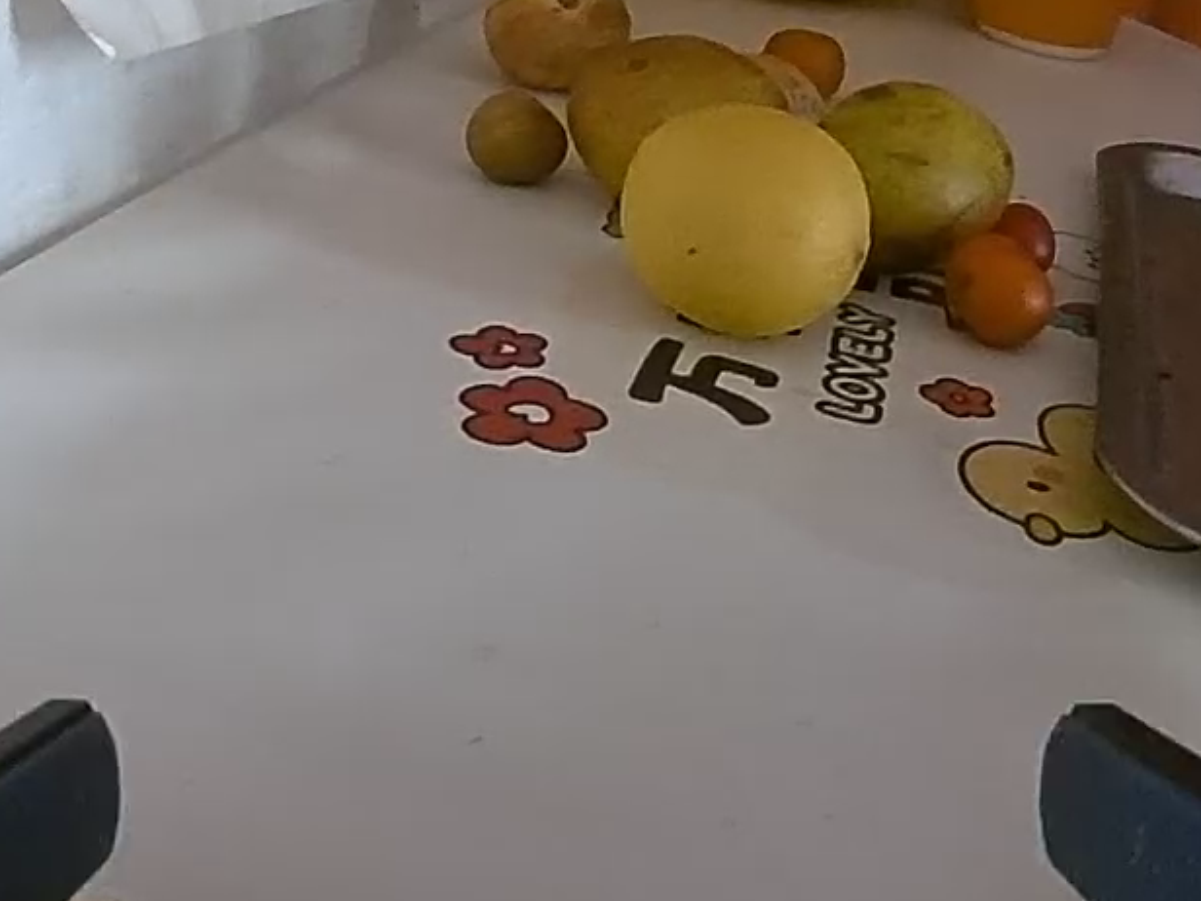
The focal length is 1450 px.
Asked which side of the pale round fruit at pixel column 550, row 18 the large yellow fruit at pixel column 745, row 213 is on, which answer would be the truth, right or left? Format: JSON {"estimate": "right"}
Would the large yellow fruit at pixel column 745, row 213 take up less of the picture if it were relocated to the pale round fruit at pixel column 550, row 18's position? Format: JSON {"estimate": "yes"}
Tap the pale round fruit at pixel column 550, row 18 on its side nearest the large yellow fruit at pixel column 745, row 213. Does it scoot left or right as the camera sees it? Format: JSON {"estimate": "left"}
To crop the pale round fruit at pixel column 550, row 18 out of the photo while keeping the large yellow fruit at pixel column 745, row 213, which edge should you trim from: bottom or top? Format: JSON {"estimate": "top"}
